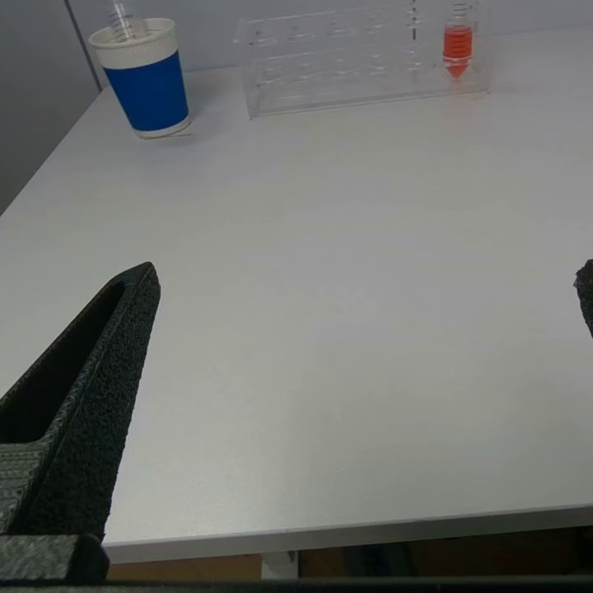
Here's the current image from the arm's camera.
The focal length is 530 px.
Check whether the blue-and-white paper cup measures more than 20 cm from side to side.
Nope
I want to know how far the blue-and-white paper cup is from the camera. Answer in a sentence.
The blue-and-white paper cup lies at roughly 47.4 cm from the camera.
